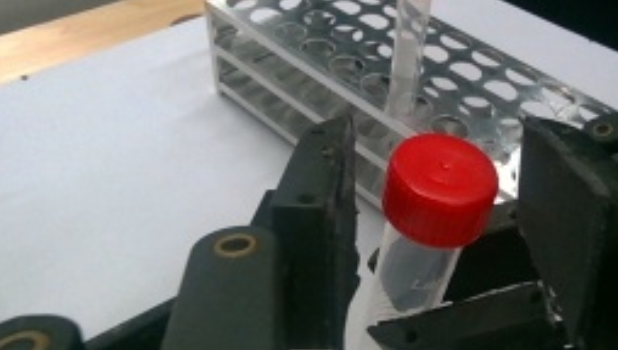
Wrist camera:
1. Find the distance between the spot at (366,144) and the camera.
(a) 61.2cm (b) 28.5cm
(b) 28.5cm
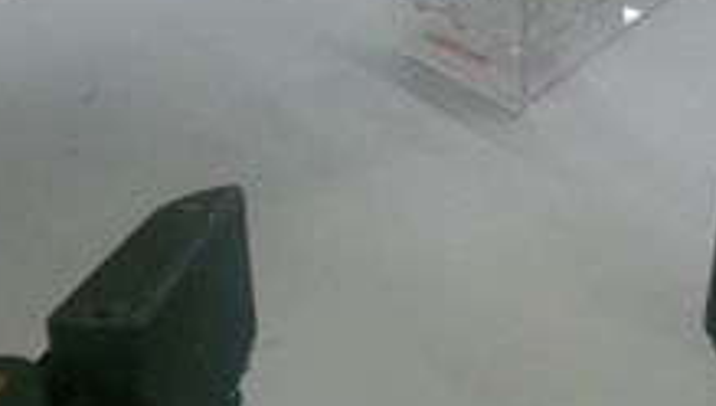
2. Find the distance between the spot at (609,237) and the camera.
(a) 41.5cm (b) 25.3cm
(b) 25.3cm
